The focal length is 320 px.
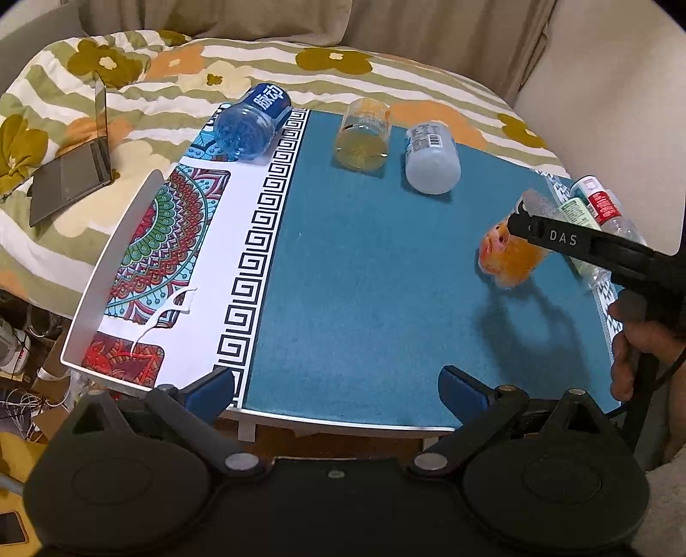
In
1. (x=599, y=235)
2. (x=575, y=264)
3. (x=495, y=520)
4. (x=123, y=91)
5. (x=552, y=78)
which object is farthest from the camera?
(x=552, y=78)

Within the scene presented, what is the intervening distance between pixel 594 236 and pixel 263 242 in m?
0.24

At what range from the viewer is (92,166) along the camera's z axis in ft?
1.68

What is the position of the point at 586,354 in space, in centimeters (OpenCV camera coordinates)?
(27.2, 6.3, 26.5)

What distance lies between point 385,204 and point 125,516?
318mm

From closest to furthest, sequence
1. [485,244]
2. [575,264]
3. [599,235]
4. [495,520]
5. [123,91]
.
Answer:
1. [495,520]
2. [599,235]
3. [485,244]
4. [575,264]
5. [123,91]

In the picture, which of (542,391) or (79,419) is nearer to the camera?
(79,419)

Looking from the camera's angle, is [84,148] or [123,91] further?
[123,91]

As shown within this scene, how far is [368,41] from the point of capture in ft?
3.49

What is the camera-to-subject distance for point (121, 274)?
21.6cm

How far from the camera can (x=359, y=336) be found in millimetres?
238

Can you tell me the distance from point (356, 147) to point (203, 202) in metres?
0.16

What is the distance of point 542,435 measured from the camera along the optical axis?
63 mm

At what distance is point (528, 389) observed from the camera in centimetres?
23.5

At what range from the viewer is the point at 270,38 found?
3.229 ft

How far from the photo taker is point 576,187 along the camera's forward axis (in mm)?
382

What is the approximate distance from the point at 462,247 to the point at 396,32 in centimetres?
132.6

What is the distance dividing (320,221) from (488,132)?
842 mm

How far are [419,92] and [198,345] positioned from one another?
1.01 meters

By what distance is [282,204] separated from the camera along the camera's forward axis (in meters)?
0.29

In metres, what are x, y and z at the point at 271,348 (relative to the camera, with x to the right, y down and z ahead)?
(-0.046, 0.036, 0.222)

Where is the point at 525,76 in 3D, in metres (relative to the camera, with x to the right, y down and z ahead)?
(0.888, -1.035, 1.033)

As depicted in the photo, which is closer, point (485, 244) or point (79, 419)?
point (79, 419)
